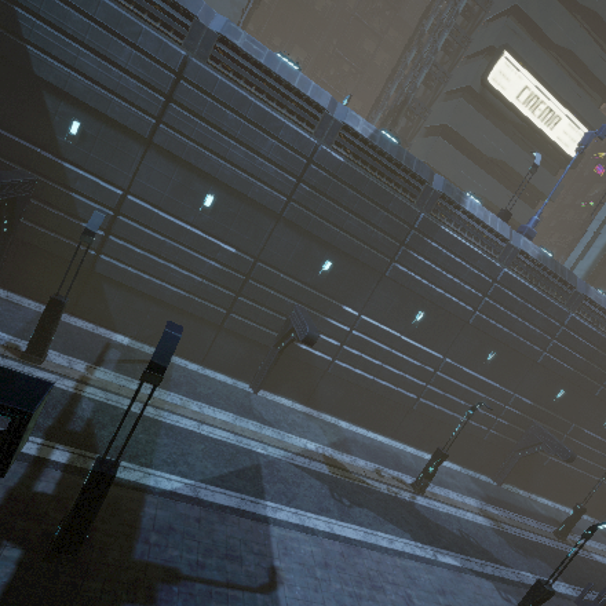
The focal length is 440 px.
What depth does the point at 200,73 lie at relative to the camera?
60.9 feet

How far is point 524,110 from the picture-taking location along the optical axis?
32652 millimetres

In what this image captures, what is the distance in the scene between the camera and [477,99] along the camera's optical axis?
109ft

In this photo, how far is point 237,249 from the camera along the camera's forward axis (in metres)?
21.2

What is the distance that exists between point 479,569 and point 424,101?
36375 millimetres

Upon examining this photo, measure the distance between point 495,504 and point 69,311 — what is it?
24.7 metres

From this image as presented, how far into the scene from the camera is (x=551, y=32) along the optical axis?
31533 millimetres

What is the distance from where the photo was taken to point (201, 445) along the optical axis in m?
16.2

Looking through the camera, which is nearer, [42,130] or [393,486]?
[42,130]

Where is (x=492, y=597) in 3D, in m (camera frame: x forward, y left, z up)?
(15.84, -7.40, -11.49)

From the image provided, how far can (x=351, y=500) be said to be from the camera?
17.5 meters

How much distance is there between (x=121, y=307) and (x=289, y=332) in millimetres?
7619

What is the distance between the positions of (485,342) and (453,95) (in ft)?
68.4

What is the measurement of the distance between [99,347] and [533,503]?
28115mm

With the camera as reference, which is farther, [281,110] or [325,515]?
[281,110]

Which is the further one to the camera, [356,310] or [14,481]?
[356,310]

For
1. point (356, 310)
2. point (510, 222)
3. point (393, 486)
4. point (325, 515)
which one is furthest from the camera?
point (510, 222)

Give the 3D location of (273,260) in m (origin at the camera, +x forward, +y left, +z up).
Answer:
(21.45, 1.30, 1.94)

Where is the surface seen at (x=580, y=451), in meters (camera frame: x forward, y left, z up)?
(28.84, -19.77, -10.54)

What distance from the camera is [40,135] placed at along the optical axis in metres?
18.6

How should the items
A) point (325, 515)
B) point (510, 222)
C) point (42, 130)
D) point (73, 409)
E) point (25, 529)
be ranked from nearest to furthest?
point (25, 529)
point (73, 409)
point (325, 515)
point (42, 130)
point (510, 222)

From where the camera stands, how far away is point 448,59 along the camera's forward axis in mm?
38186

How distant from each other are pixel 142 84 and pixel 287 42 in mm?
41824
